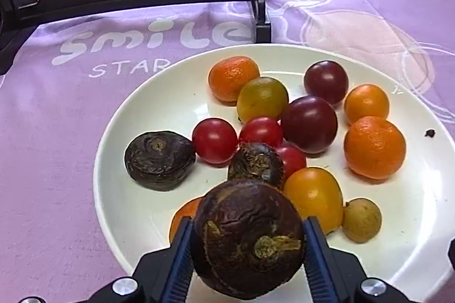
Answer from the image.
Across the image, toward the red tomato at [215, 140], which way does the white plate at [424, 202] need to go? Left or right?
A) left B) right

A) left

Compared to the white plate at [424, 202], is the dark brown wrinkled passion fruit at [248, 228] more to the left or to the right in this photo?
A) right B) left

B) left

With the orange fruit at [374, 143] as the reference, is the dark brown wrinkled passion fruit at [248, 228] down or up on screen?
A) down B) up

A) down

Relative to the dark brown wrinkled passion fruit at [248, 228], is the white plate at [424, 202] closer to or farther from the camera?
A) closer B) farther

B) farther

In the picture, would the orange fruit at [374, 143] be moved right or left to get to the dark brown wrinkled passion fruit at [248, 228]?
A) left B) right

A) left

